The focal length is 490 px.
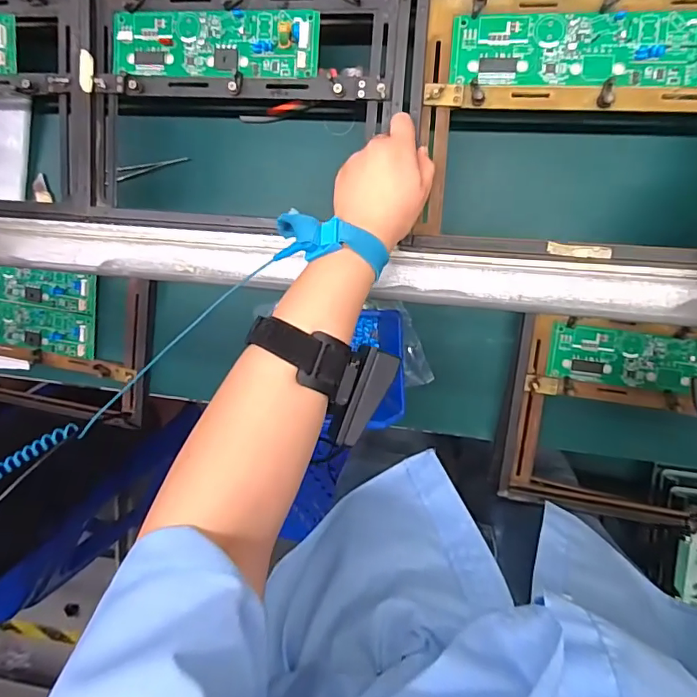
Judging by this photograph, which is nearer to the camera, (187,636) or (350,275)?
(187,636)

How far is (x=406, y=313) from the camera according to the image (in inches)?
21.04

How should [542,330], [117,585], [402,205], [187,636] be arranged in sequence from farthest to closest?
[542,330] > [402,205] > [117,585] > [187,636]

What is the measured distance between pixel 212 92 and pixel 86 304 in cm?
31.2

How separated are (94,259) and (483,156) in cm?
40.2

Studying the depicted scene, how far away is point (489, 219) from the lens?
513 mm

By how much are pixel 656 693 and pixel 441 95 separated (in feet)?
1.261

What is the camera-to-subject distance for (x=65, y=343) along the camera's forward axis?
23.88 inches

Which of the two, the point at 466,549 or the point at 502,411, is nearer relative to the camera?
the point at 466,549

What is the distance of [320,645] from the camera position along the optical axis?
1.273ft

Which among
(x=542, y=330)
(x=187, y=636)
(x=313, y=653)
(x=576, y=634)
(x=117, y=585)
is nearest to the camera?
(x=187, y=636)

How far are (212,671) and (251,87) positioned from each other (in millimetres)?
411

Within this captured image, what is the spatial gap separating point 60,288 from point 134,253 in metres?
0.200

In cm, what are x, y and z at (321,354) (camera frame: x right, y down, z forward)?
(-1.7, 0.1, 30.2)

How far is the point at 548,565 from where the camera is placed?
0.437 m

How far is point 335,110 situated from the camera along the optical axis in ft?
1.688

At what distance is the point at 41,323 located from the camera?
1.965ft

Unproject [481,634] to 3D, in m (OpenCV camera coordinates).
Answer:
(0.070, 0.149, 0.289)

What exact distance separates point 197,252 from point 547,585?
0.398m

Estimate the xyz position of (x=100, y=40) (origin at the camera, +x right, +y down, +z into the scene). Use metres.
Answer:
(-0.233, -0.289, 0.413)

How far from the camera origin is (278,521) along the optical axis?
0.299 meters

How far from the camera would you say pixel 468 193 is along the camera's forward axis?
0.507 m

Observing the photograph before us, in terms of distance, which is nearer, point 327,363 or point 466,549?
point 327,363
